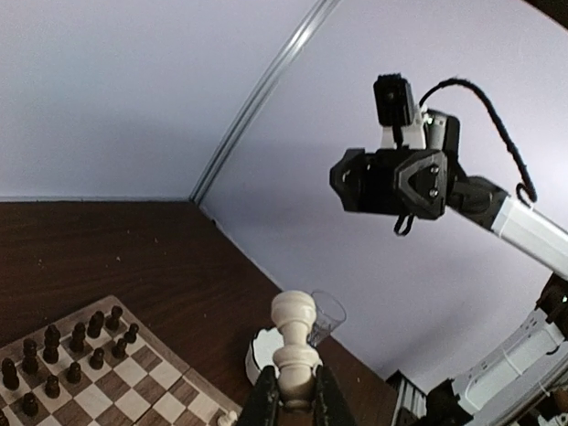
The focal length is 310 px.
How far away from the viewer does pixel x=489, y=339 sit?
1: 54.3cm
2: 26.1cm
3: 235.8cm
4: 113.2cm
1
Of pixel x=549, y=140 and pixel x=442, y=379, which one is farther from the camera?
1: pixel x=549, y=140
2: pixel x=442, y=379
2
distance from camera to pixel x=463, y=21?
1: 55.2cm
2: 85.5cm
1
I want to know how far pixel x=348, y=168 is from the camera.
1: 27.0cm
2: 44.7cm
1
